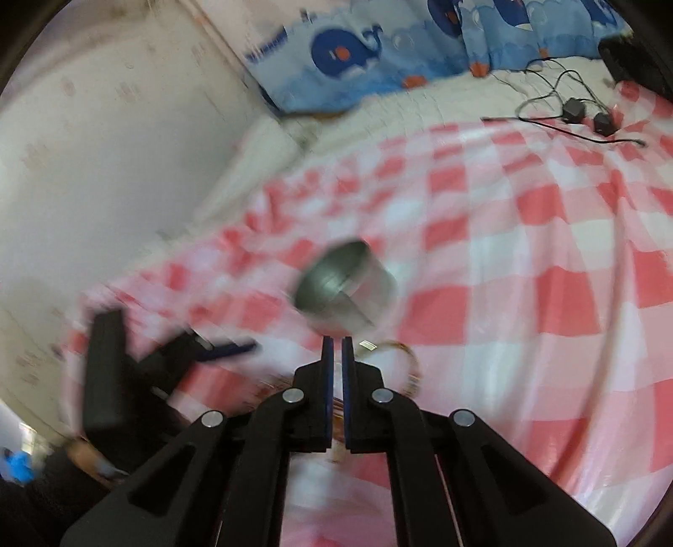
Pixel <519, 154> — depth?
27.1 cm
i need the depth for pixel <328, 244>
36.9 cm
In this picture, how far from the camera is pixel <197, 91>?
89.5 cm
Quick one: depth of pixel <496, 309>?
16.0 cm
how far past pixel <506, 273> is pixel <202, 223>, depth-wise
50.2 cm
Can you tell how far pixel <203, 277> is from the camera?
49.8 cm
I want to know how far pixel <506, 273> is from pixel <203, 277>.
53.0 cm
